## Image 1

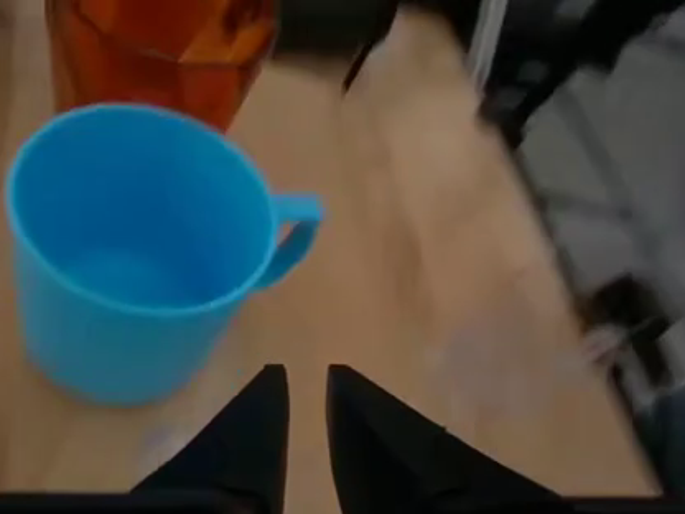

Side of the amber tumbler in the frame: left.
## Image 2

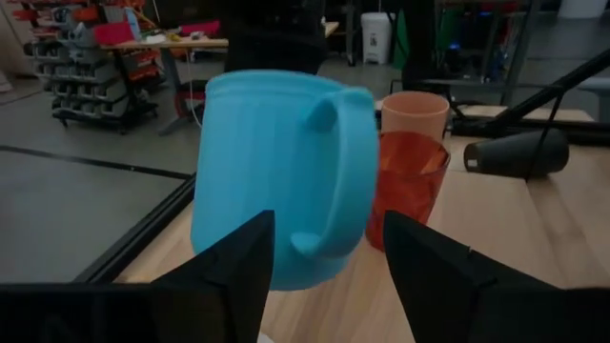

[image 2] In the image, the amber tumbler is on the right.
